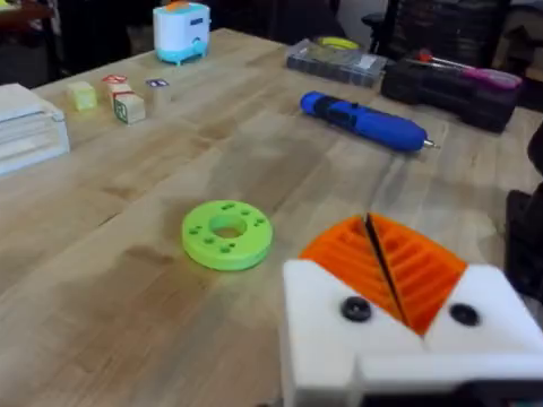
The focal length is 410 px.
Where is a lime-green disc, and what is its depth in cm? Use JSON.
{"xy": [226, 226], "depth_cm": 42.8}
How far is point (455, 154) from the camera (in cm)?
62.9
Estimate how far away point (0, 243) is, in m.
0.38
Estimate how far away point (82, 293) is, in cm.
34.2
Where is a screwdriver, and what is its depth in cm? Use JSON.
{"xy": [387, 129], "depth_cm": 60.0}
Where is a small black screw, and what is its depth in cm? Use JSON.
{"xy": [354, 306], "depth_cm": 11.0}
